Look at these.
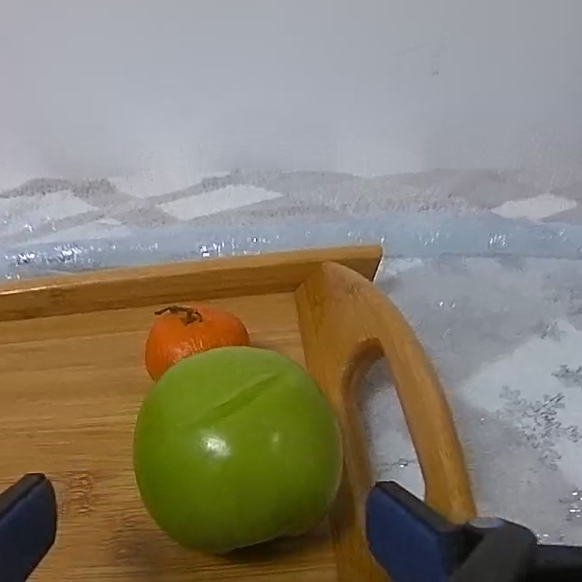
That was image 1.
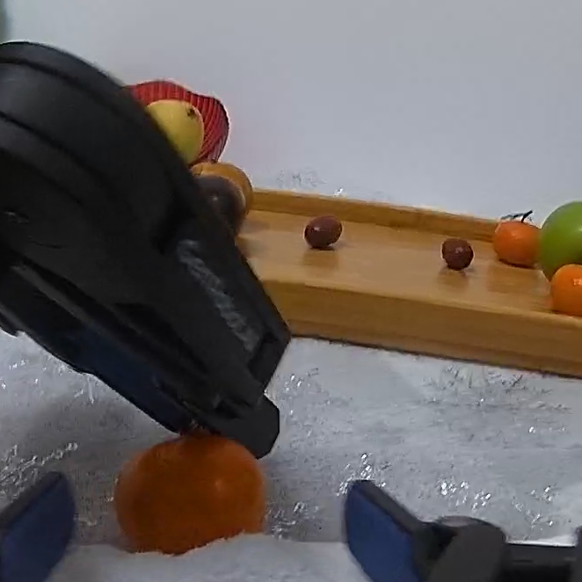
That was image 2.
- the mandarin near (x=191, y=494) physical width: 4 centimeters
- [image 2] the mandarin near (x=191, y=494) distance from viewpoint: 16 centimeters
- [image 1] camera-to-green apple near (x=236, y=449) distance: 15 centimeters
